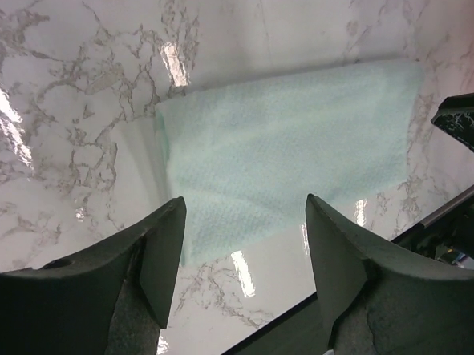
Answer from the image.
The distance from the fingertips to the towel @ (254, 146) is 9.2 cm.
